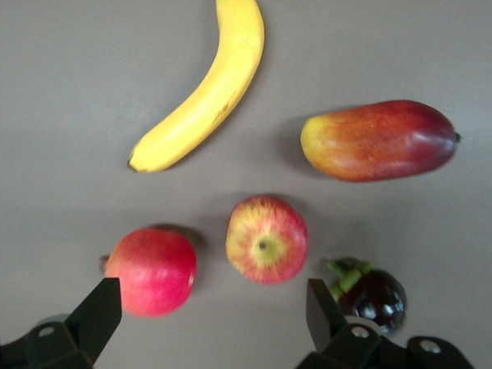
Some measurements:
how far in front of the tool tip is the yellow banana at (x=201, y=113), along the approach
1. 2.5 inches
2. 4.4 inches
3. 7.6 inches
2
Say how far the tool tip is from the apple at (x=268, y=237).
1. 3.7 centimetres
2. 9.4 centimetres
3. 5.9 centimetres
2
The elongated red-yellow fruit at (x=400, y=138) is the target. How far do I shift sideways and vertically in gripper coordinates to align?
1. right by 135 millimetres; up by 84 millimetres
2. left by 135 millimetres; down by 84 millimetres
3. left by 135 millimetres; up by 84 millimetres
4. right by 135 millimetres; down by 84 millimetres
1
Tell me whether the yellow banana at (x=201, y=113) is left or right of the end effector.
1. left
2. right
1
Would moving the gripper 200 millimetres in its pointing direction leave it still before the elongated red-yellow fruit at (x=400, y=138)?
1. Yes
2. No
2
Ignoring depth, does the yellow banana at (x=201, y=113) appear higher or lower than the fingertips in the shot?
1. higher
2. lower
1
